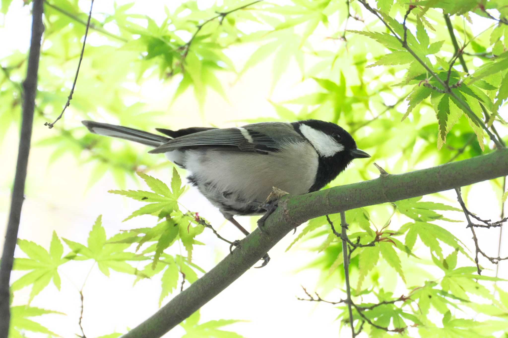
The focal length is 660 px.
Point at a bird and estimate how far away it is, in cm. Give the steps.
Location: (250, 160)
Endpoints: (81, 121), (368, 156)
Size in the image = √((368 - 81)² + (156 - 121)²) = 289 px
Physical size ≈ 13.5 cm
Distance = focal length · physical size / size in the image = 660 · 13.5 / 289 = 30.8 cm
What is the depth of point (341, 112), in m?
0.32
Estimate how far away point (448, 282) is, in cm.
26.2
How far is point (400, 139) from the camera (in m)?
0.31
